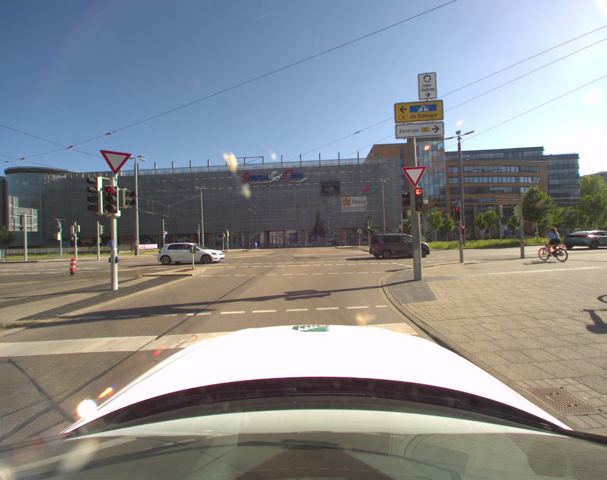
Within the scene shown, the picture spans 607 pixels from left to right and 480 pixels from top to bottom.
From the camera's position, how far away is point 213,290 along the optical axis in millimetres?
6956

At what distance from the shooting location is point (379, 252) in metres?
16.3

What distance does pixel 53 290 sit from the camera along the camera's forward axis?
714 cm

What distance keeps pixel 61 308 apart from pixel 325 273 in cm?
815

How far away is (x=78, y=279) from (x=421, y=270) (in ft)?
48.7

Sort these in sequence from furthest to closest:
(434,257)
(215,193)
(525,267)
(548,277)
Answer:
(215,193), (434,257), (525,267), (548,277)

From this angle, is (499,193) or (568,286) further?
(499,193)

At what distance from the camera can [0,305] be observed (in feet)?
17.9

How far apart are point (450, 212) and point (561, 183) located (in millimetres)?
41809

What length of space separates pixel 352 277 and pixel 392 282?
1.78 meters

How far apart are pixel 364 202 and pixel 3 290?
61.1 meters

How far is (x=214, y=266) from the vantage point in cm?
1325

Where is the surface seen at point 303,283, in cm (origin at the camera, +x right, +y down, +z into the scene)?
(-14, 155, 806)

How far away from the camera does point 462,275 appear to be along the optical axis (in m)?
8.13

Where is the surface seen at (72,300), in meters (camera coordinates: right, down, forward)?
(-6.04, 1.58, 5.85)

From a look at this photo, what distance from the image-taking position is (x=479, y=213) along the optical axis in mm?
57214

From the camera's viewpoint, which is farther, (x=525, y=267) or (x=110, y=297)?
(x=525, y=267)

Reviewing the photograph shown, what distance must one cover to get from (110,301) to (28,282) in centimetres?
710

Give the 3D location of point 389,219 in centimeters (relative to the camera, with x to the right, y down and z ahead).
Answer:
(2215, -512, 6149)

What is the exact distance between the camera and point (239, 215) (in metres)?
63.8

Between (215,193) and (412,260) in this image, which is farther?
(215,193)

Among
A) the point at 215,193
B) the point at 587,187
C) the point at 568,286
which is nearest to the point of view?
the point at 568,286

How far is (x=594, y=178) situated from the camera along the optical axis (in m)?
75.5
